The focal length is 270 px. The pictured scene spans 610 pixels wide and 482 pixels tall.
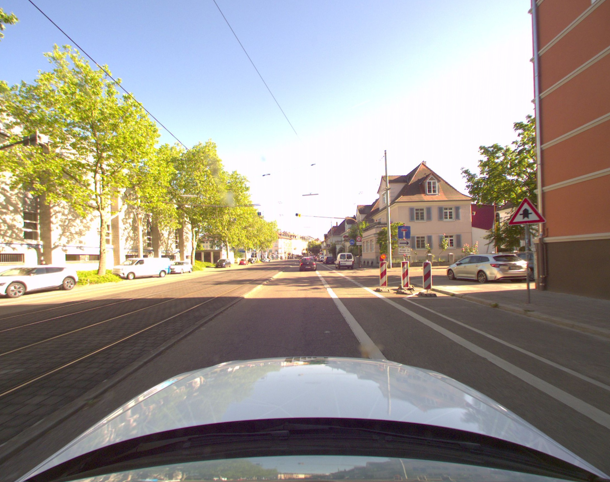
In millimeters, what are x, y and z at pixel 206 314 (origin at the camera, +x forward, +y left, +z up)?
(6563, 2468, -1838)

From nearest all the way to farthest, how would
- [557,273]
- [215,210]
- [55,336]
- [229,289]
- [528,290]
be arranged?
[55,336] < [557,273] < [528,290] < [229,289] < [215,210]

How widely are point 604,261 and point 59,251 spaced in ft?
105

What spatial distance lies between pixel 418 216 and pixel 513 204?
532 inches

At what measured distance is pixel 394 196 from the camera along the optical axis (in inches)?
1280

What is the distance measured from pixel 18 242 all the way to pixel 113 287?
9.34 m

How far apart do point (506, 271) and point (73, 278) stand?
23634 mm

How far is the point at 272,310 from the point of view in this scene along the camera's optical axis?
24.6 ft

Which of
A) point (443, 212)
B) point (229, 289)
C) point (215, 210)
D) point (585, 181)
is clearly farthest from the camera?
point (215, 210)

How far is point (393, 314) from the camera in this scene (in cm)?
682

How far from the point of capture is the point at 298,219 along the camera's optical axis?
91.1 ft

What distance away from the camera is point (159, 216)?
31030 millimetres

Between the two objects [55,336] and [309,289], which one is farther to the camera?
[309,289]

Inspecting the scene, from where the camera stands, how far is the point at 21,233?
62.5 ft

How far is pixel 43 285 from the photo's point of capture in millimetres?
14335

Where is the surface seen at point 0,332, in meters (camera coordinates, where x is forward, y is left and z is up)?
(5.32, 6.25, -1.86)

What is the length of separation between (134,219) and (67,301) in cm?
2535

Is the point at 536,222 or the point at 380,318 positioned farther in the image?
the point at 536,222

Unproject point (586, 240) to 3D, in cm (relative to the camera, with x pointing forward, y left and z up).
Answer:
(774, -810, 1)

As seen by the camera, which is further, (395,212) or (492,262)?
(395,212)

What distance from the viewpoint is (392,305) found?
792 cm

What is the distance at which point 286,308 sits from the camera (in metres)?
7.67

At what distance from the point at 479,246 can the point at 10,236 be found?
4168 centimetres
